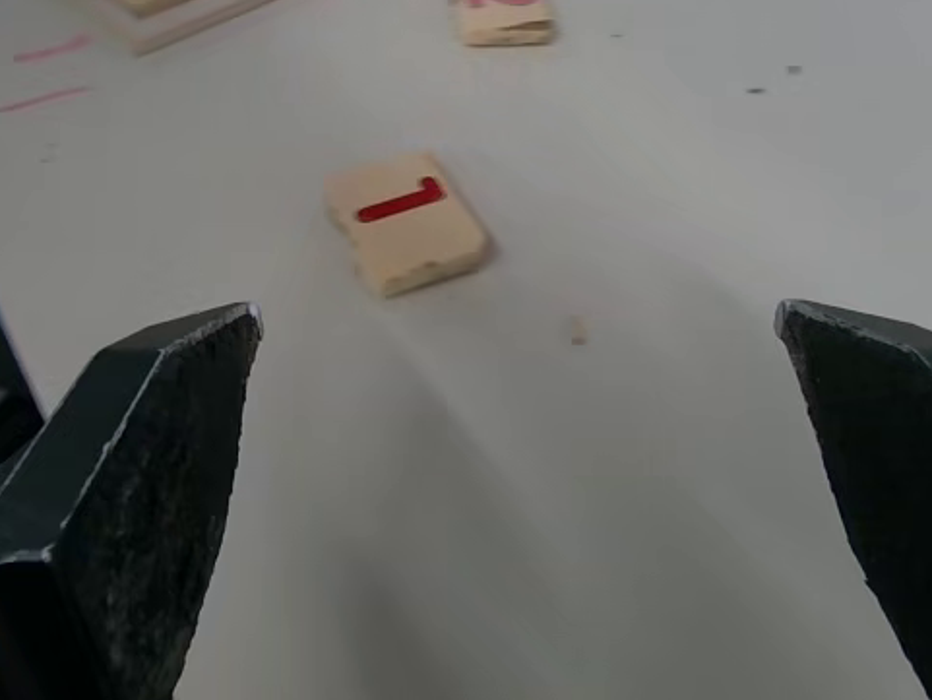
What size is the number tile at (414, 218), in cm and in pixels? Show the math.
Real size: about 2.7 cm
Edge pixels: (349, 242), (463, 202)
Size in pixels = sqrt((463 - 349)^2 + (242 - 202)^2) = 121 px
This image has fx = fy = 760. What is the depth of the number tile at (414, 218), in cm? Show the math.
Depth = focal length * real size / size in pixels = 760 * 2.7 / 121 = 17.0 cm
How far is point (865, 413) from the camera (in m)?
0.082
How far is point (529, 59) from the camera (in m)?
0.213
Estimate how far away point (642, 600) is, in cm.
11.9
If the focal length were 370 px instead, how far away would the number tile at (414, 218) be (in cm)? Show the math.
Depth = focal length * real size / size in pixels = 370 * 2.7 / 121 = 8.3 cm
